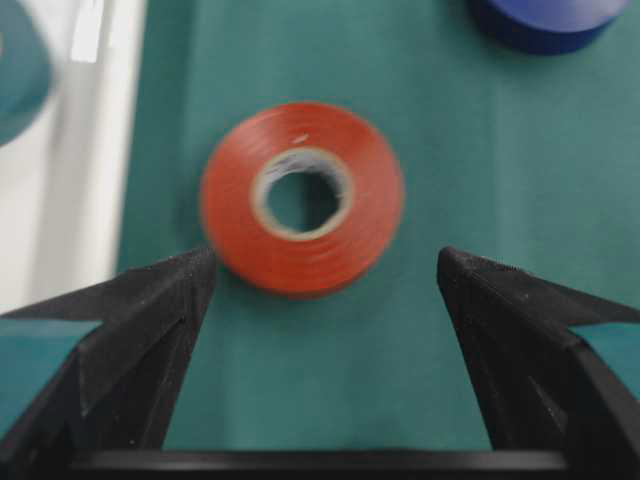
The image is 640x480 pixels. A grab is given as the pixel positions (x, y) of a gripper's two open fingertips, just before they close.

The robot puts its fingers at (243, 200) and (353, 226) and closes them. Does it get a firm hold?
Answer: No

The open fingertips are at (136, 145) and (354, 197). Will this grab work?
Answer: No

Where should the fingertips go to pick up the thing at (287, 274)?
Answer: [[186, 191], [414, 217]]

